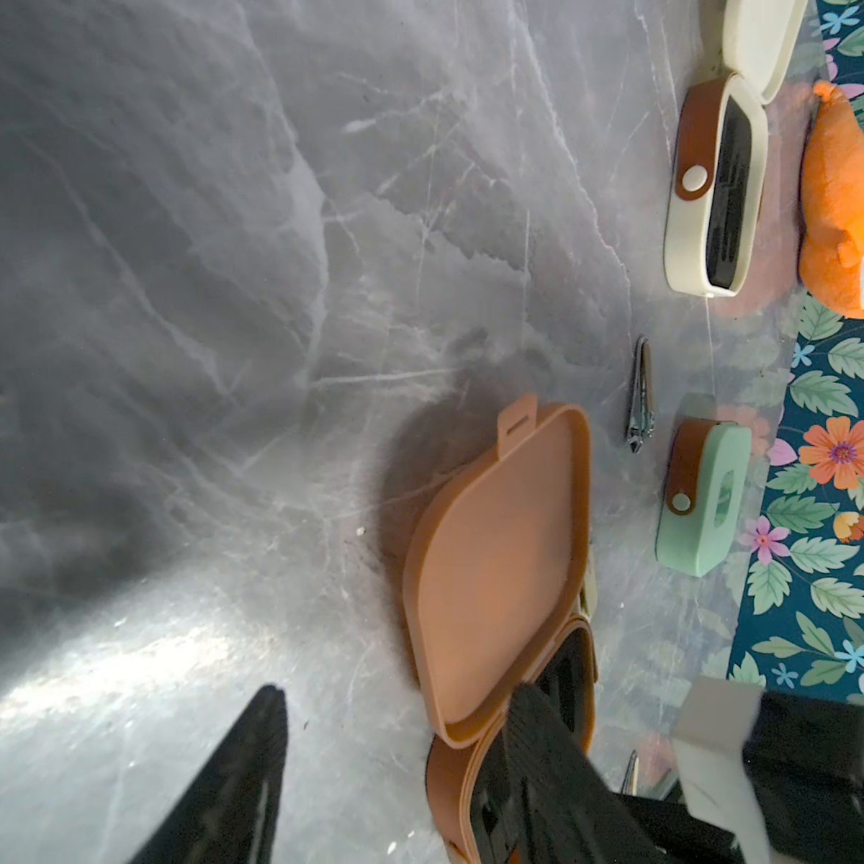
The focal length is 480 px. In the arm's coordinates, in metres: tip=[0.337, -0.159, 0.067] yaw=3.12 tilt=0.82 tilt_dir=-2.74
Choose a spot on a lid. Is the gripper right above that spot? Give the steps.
Lid: at (498, 547)
Where the gripper would land: (272, 607)
Error right in the picture ≈ 0.087 m
Error up in the picture ≈ -0.005 m (measured parallel to the ground, though from here the point appears above the landing spot)
Picture right, in the arm's axes = (cos(yaw), sin(yaw)) = (cos(3.12), sin(3.12)) = (-1.000, 0.022)
Picture up, in the arm's axes = (-sin(yaw), cos(yaw)) = (-0.022, -1.000)
Move = error right * picture right + error up * picture up = 0.087 * (-1.000, 0.022) + (-0.005) * (-0.022, -1.000) = (-0.087, 0.007) m
Goal = tip + move = (0.337, -0.159) + (-0.087, 0.007) = (0.250, -0.152) m
Distance to move = sqrt((-0.087)^2 + 0.007^2) = 0.087 m
Lined up (within 0.02 m)? 0.087 >= 0.02, so no
